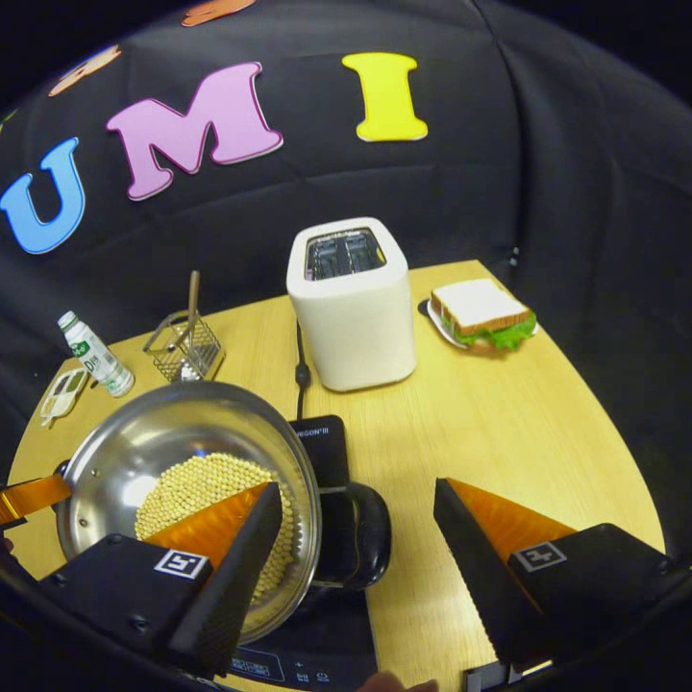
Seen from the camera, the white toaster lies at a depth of 292 millimetres.
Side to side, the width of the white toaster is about 117 millimetres.
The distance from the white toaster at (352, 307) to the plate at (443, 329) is 182 millimetres.
